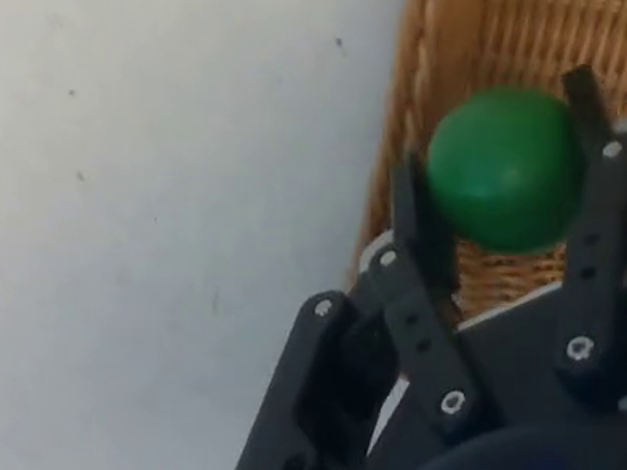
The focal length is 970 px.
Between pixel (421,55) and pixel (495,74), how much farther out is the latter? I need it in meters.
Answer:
0.058m
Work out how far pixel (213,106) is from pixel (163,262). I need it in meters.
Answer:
0.089m
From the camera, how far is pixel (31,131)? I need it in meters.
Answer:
0.407m
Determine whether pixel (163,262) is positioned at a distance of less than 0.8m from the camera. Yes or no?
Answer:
yes
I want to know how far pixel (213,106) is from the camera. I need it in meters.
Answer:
0.389m
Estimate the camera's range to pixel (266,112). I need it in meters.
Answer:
0.388m
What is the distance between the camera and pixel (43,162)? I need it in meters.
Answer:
0.416m
